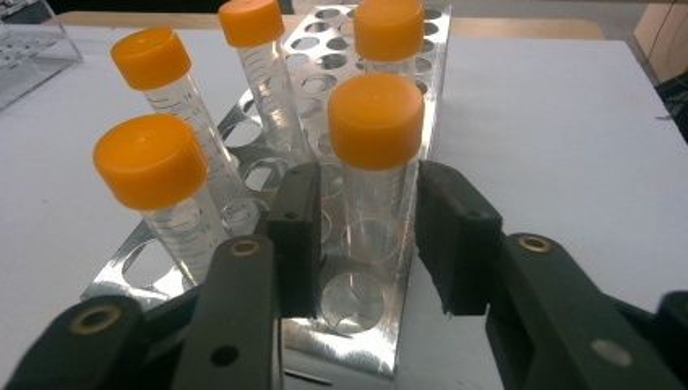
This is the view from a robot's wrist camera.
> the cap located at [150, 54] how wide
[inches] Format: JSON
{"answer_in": 0.8}
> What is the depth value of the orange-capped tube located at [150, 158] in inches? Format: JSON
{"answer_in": 2.8}
